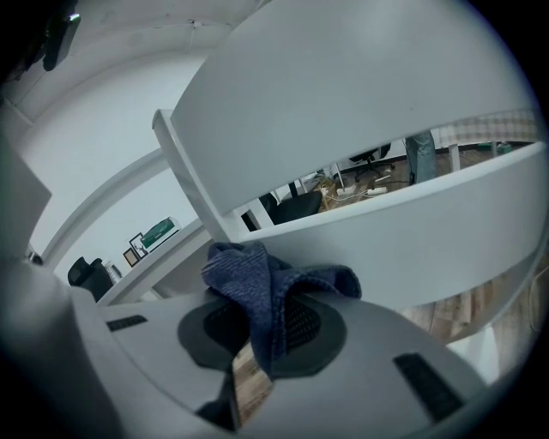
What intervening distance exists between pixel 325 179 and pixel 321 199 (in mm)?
1168

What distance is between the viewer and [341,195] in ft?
5.274

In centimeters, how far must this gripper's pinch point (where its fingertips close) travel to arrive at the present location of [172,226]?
52.1

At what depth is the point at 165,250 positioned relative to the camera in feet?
0.890

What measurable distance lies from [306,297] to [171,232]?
56.5cm

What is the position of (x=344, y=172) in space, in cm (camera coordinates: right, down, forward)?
(138.4, -86.7, 215.1)

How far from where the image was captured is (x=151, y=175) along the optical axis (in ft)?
3.068

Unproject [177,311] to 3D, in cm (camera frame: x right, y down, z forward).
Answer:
(-4.7, 4.7, 4.9)

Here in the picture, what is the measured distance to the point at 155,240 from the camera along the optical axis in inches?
16.37

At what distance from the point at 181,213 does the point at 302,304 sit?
4.438 ft

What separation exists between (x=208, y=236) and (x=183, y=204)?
1018 mm

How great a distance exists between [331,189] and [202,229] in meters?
1.788

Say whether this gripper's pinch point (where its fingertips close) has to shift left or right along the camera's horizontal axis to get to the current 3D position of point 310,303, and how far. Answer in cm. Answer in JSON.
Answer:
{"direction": "right", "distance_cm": 2.7}

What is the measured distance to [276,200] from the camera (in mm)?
1274

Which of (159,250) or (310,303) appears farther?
(159,250)

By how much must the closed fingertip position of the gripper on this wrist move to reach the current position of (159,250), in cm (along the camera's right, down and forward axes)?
(-26.7, 2.5, 15.6)

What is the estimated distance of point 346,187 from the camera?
5.371 feet

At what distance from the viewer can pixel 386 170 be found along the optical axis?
1.459 m

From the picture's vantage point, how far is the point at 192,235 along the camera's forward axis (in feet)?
1.046

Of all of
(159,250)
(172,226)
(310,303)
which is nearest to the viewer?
(310,303)

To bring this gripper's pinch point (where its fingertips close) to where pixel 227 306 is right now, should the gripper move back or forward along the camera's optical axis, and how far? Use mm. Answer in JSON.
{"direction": "back", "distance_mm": 49}

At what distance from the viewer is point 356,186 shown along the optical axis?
5.220 ft

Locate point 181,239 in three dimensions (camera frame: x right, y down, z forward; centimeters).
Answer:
(-22.7, 5.2, 29.7)

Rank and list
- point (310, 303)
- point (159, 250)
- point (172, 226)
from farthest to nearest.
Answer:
point (172, 226) > point (159, 250) > point (310, 303)

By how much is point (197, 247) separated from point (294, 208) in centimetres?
66.3
